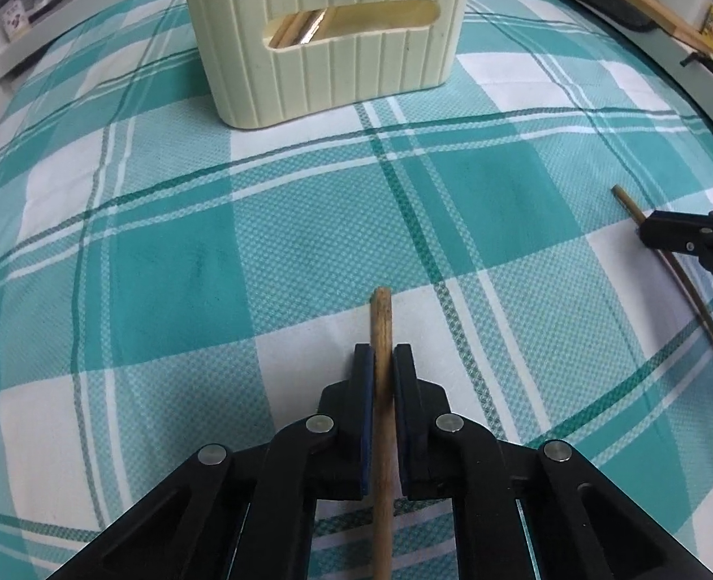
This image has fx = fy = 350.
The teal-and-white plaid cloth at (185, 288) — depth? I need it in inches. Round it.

Roughly 5 inches.

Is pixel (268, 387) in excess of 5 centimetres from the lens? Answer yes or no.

yes

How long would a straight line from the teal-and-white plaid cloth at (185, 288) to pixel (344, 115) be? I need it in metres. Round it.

About 0.13 metres apart.

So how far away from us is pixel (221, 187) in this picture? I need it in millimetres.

It's about 160 millimetres away.

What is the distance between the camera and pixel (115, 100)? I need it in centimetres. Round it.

Estimated at 20 centimetres.

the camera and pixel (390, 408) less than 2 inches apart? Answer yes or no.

no

